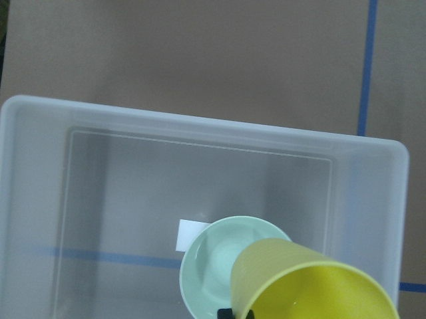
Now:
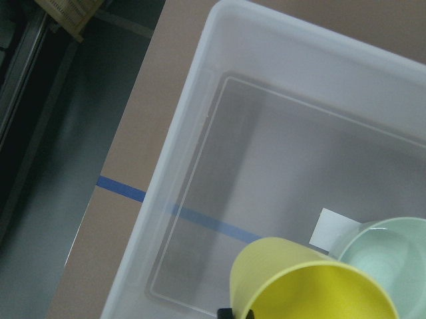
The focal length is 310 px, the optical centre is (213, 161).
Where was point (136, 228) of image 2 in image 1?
out of view
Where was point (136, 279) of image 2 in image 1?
[36, 318]
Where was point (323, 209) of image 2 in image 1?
[181, 220]
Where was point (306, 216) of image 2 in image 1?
[168, 229]
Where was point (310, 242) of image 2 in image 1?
[176, 249]
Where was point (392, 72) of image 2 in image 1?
[165, 123]
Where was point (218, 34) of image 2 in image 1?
[25, 120]
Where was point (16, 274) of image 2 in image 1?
out of view
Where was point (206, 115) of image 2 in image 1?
[63, 168]
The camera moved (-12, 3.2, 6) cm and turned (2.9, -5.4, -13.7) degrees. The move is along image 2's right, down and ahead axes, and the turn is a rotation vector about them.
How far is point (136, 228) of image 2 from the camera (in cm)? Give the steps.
In image 1: out of view, so can't triangulate
Depth ≈ 17.9 cm
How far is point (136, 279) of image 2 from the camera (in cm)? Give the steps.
In image 1: (36, 318)
Lens distortion: small
With the camera's turn undone = (36, 318) rotated by (-2.9, 5.4, 13.7) degrees = (37, 287)
Shift in x = 37 − 136 = -99 px
Pixels from centre = 37 − 213 = -176 px
Depth = (focal length × move right − pixels from centre × move ahead) / shift = (310 × (-12) − (-176) × 6) / (-99) = (-3720 − (-1056)) / (-99) = -2664 / (-99) = 26.9 cm
